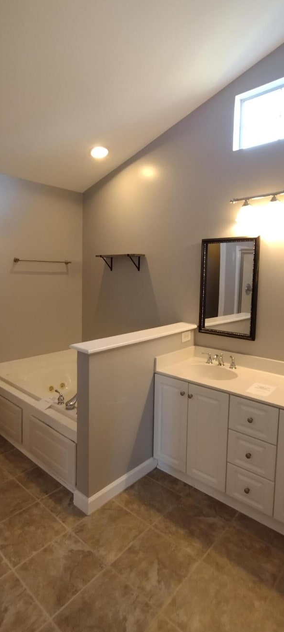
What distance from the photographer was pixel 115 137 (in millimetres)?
2573

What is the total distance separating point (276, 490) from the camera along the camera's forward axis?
1.72 meters

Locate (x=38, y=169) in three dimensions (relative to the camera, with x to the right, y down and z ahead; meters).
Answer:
(-0.91, -1.29, 2.86)

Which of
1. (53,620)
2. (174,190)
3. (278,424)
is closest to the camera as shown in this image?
(53,620)

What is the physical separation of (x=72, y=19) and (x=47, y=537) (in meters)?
2.59

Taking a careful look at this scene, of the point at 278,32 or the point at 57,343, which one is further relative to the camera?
the point at 57,343

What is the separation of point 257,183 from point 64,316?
2.29 metres

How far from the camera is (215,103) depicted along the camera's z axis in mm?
2324

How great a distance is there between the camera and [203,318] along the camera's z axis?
2.53m

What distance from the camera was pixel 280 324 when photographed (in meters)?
2.13

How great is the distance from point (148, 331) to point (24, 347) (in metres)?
1.56

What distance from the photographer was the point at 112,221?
3169 millimetres

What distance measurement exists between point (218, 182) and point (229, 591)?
235 cm

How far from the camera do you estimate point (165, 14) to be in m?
1.63

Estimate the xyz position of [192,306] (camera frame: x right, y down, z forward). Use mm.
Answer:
(401, -75, 2611)

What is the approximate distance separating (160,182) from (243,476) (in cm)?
222

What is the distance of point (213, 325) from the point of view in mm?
2482

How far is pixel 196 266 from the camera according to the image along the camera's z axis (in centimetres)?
255

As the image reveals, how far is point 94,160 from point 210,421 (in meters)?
2.34

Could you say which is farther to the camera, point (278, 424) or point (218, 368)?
point (218, 368)

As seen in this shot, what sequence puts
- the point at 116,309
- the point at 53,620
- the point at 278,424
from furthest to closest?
the point at 116,309 → the point at 278,424 → the point at 53,620

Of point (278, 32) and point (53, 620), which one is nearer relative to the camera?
point (53, 620)

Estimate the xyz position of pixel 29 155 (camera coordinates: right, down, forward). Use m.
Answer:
(-0.91, -1.30, 2.62)
